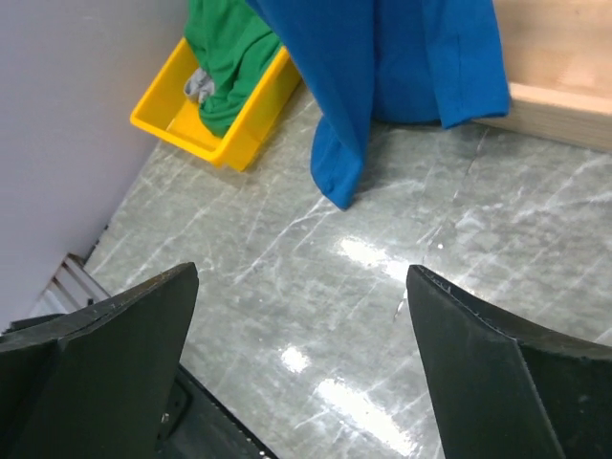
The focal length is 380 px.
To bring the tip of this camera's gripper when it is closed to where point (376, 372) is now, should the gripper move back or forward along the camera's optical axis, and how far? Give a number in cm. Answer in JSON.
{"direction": "forward", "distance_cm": 20.1}

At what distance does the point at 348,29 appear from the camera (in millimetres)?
340

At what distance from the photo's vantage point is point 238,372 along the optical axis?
0.417 meters

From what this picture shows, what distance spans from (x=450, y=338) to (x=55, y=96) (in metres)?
0.662

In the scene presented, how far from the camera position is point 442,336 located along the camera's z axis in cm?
11.1

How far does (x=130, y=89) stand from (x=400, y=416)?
634mm

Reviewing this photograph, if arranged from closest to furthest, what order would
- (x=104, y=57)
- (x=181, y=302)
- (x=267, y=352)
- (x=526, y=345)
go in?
(x=526, y=345), (x=181, y=302), (x=267, y=352), (x=104, y=57)

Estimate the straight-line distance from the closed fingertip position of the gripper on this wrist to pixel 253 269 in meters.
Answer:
0.320

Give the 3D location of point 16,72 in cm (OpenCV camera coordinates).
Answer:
(-41.1, -21.5, 51.6)

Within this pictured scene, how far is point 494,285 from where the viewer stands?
0.331 metres

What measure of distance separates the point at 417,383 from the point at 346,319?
9.0cm

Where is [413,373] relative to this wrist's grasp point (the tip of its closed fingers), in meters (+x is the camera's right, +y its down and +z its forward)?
(0.095, 0.112, 0.186)

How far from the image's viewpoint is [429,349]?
0.406 feet

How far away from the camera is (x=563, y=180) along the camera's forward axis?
1.103 ft

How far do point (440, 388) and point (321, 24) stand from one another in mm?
301

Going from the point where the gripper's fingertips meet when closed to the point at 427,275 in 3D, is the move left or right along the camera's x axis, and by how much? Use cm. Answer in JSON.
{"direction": "right", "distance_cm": 4.5}

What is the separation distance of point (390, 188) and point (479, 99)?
4.89 inches

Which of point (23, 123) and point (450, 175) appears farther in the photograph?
point (23, 123)

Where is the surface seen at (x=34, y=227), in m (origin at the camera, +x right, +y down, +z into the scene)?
(-0.446, 0.000, 0.596)

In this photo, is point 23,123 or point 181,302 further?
point 23,123

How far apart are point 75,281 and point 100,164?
20.0cm

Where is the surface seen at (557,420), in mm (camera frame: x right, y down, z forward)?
(40, 31, 60)

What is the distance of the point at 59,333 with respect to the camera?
0.263ft

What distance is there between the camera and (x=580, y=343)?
7.4 centimetres

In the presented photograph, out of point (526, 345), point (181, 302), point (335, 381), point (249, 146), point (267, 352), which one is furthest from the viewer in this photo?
point (249, 146)

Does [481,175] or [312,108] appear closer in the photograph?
[481,175]

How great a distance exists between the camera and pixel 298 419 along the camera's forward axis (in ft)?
1.207
